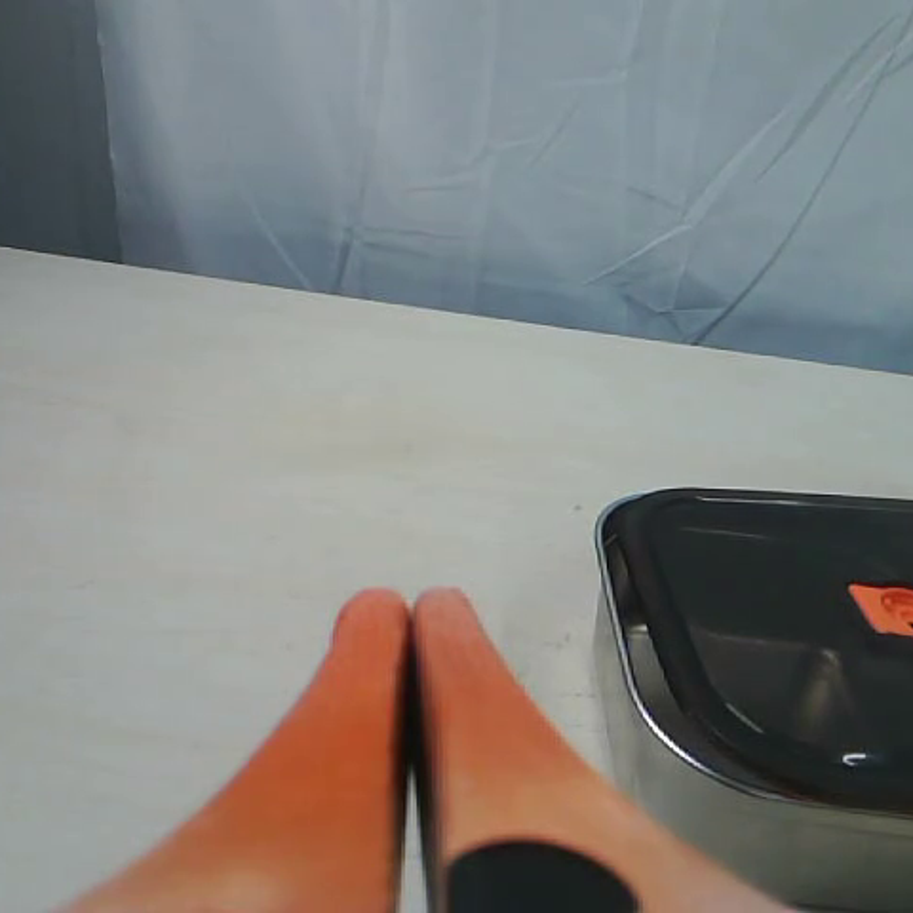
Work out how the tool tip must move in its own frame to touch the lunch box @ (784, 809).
10.9 cm to the right, 12.9 cm down and 11.3 cm forward
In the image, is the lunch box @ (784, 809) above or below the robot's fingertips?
below
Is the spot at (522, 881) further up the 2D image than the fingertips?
no
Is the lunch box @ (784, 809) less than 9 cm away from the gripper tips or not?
no
